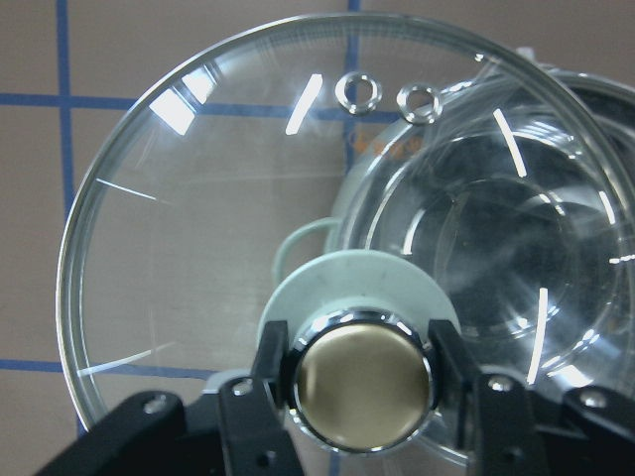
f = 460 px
Prompt: Range to point <304, 447>? Tell me briefly.
Response: About 411 millimeters.

Prompt: Tell me how far it is between point <161, 298> and point <304, 447>. Tell me briefly.
Response: It comes to 183 millimeters.

Prompt: ok so point <561, 89> and point <161, 298>, which one is further away from the camera in this shot
Tell me briefly.
Response: That's point <161, 298>.

Prompt: camera to point <157, 335> distance pls
Tell me briefly.
Response: I'd estimate 428 millimeters.

Prompt: Could you check which is nearer to the camera, point <517, 379> or point <230, 200>? Tell me briefly.
Response: That's point <517, 379>.

Prompt: Determine whether point <557, 314> is located at a distance greater than 100 millimeters from the camera. Answer yes or no.
Response: yes

